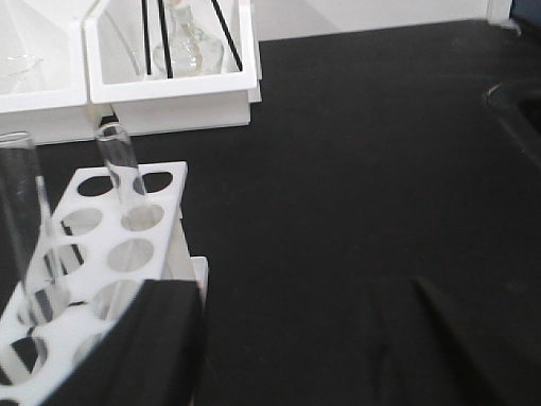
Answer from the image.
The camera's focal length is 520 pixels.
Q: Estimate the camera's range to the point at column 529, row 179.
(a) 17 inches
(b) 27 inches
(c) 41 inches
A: a
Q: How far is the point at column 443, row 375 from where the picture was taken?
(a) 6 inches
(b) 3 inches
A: b
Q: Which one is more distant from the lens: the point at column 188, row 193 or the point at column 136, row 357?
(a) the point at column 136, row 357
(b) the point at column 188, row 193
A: b
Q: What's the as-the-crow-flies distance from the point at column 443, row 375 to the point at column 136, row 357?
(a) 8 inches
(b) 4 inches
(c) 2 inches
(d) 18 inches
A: c
